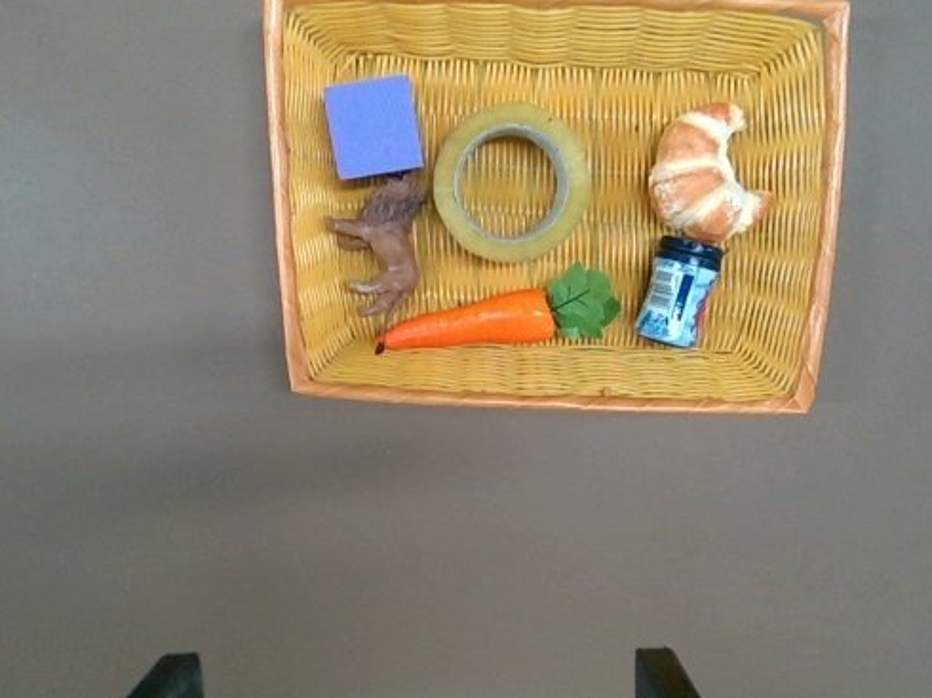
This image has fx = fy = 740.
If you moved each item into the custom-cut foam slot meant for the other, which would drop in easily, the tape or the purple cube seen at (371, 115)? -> the purple cube
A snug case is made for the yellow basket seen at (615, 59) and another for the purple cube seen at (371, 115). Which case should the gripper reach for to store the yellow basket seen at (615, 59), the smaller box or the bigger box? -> the bigger box
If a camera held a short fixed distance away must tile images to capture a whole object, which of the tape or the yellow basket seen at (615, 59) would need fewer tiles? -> the tape
